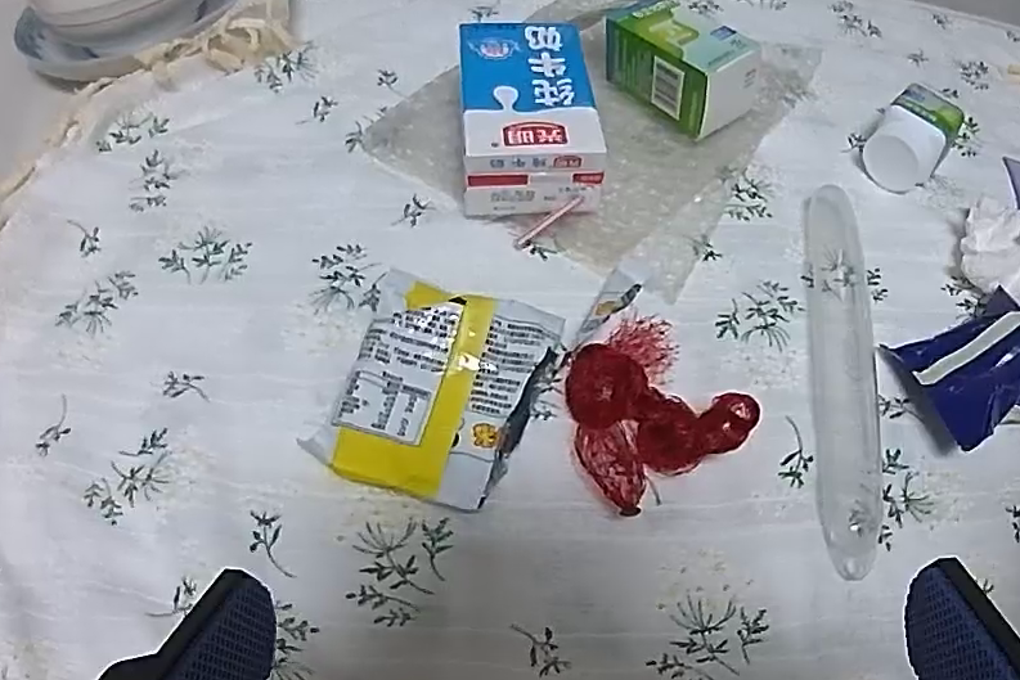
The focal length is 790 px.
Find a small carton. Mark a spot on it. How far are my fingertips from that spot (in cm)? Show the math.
Where the fingertips would meet: at (587, 571), depth ≈ 13.1 cm
Small carton: at (528, 102), depth ≈ 36.5 cm
Forward = object depth - fingertip depth = 36.5 - 13.1 = 23.4 cm
Right of the fingertips ≈ -2.9 cm
Down from the fingertips ≈ -16.1 cm
Straight-line distance = √(forward² + right² + down²) = √(23.4² + (-2.9)² + (-16.1)²) = 28.6 cm
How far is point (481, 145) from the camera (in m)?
0.344
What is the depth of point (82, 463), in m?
0.281
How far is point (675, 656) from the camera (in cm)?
26.7
